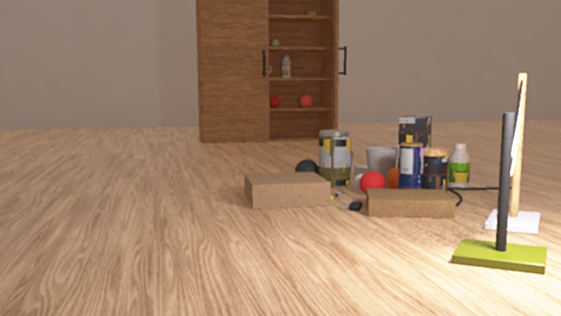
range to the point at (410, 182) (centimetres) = 131
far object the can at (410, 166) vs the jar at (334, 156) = jar
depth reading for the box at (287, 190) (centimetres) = 127
